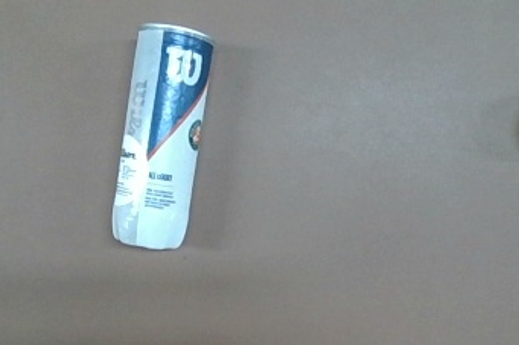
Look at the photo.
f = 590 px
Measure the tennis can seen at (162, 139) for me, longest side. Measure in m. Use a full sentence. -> A ruler laid along the tennis can seen at (162, 139) would read about 0.211 m.
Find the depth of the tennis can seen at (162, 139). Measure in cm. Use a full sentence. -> Seen from the camera, the tennis can seen at (162, 139) lies at a depth of 55.6 cm.
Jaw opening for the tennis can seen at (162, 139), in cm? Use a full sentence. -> The tennis can seen at (162, 139) has a width of 7.3 cm.
